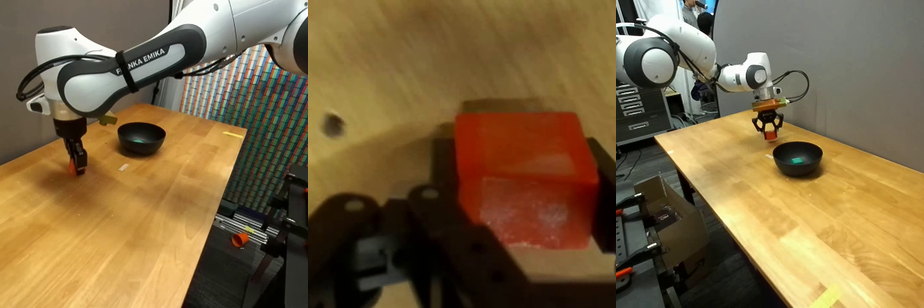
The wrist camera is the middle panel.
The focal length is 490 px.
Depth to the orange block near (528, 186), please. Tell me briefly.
Somewhere near 14.0 cm.
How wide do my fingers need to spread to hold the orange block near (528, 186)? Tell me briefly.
roughly 4.0 cm
